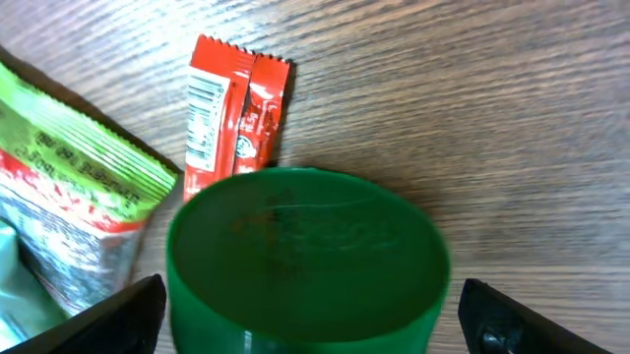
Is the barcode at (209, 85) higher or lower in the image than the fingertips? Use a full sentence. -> The barcode at (209, 85) is higher in the image.
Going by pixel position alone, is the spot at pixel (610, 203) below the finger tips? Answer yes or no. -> No.
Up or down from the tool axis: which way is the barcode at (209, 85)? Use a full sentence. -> To aim directly at the barcode at (209, 85), the end effector must shift, in its own frame, up.
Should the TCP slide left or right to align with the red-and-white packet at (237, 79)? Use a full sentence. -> The red-and-white packet at (237, 79) is positioned to the gripper's left.
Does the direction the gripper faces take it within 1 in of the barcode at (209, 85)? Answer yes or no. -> no
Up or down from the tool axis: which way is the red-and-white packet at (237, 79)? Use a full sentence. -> In gripper coordinates, the vertical direction toward the red-and-white packet at (237, 79) is up.
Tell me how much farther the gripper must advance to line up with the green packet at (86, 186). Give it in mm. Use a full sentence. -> The fingertips would come level with the green packet at (86, 186) after a forward move of 39 mm.
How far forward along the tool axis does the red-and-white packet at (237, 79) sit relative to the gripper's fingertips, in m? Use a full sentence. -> Ignoring sideways offset, the red-and-white packet at (237, 79) is ahead of the fingertips along the gripper's axis by 0.033 m.
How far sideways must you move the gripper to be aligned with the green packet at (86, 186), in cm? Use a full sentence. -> The lateral shift required before the jaws line up with the green packet at (86, 186) is 8.9 cm to the left.
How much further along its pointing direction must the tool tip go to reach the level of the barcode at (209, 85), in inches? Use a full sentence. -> Depth-wise, along the approach, the barcode at (209, 85) lies in front of the fingers by 1.4 in.
